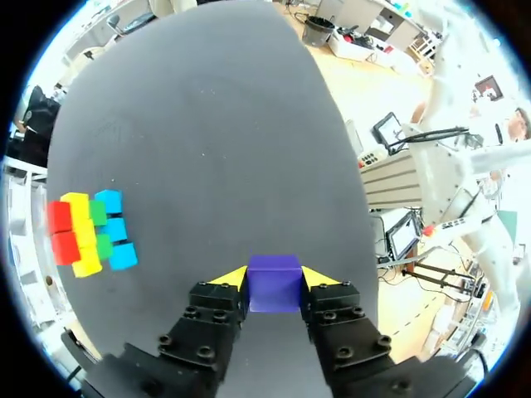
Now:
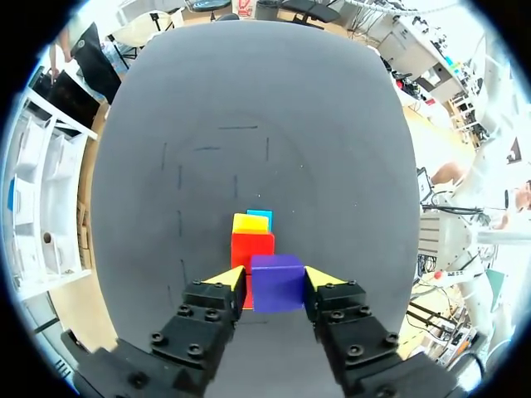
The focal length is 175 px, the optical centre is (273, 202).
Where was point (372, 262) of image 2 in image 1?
[256, 228]
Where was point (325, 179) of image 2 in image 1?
[163, 139]
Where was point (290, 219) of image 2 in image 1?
[134, 193]
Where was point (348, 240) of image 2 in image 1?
[201, 202]
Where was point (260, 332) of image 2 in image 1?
[152, 322]
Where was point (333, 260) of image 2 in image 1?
[187, 232]
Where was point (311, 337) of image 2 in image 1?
hidden
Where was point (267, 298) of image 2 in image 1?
moved
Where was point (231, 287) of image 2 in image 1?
on the gripper
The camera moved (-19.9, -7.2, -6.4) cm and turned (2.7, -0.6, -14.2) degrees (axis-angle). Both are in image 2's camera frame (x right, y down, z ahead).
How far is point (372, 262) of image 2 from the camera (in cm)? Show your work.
Same point in image 1: (256, 228)
Lens distortion: too large to triangulate
Estimated depth ≈ 26.1 cm
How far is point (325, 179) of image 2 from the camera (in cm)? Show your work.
Same point in image 1: (163, 139)
Lens distortion: too large to triangulate
Estimated depth ≈ 25.7 cm
